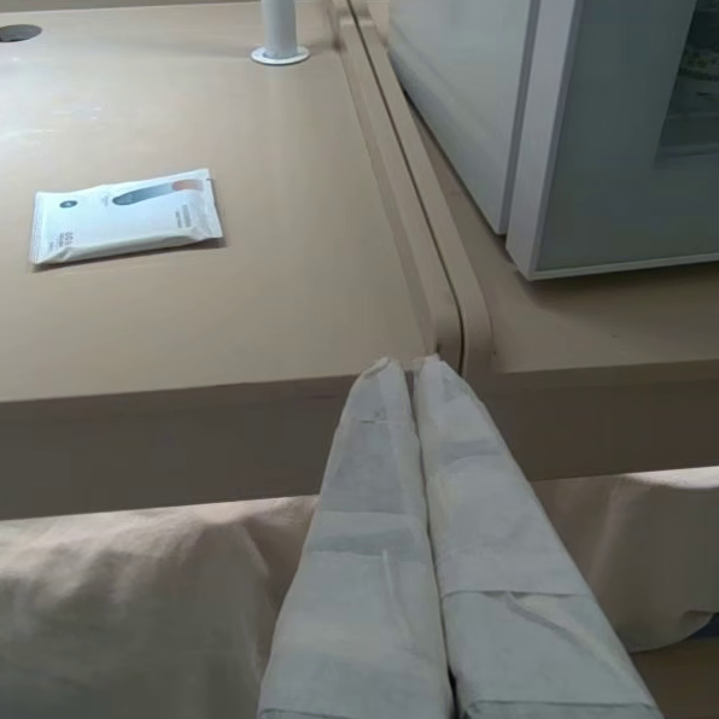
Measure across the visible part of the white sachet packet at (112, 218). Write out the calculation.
Actual span ~ 12.2 cm
Edges: (33, 230), (213, 204)
Span in the image = sqrt((213 - 33)**2 + (230 - 204)**2) = 182 px
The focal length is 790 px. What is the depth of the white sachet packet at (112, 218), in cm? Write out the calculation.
Distance from the camera = focal length * actual span / span in the image = 790 * 12.2 / 182 = 53.0 cm
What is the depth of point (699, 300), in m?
0.470
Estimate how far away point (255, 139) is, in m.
0.636
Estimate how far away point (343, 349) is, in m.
0.435
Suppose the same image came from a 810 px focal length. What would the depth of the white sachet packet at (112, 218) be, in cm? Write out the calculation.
Distance from the camera = focal length * actual span / span in the image = 810 * 12.2 / 182 = 54.3 cm
